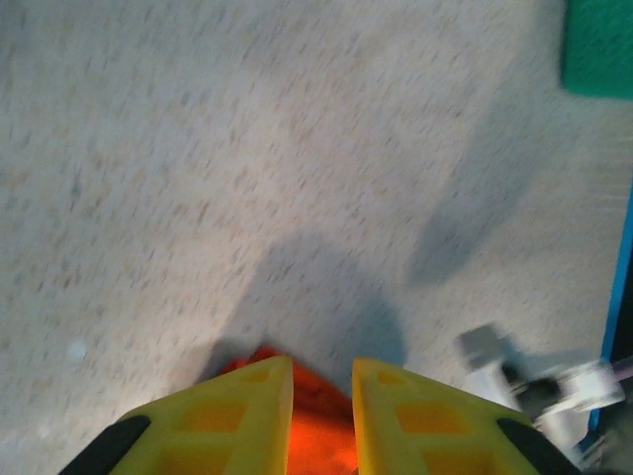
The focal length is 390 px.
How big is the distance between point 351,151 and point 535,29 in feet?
0.758

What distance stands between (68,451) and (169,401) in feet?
0.503

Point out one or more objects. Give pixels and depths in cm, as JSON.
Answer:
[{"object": "basket", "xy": [598, 45], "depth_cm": 33.5}, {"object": "cloth", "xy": [316, 435], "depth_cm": 22.6}]

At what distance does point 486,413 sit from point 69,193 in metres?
0.168

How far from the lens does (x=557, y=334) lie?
0.461 metres

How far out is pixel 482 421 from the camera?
2.43 inches

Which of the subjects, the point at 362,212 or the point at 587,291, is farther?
the point at 587,291

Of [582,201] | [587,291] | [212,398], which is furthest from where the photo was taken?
[587,291]

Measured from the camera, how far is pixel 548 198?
1.284 ft

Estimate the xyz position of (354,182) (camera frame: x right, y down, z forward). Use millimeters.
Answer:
(24, -34, 244)

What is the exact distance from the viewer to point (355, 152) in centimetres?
24.0

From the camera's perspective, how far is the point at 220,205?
7.73 inches

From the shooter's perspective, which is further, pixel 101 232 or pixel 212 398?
pixel 101 232

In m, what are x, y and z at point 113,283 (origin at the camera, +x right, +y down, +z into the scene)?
(-0.092, 0.021, 0.174)

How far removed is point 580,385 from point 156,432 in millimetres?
173

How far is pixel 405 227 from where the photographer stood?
0.908 ft

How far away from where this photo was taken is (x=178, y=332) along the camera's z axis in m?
0.195

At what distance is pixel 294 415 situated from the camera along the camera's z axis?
0.709 ft
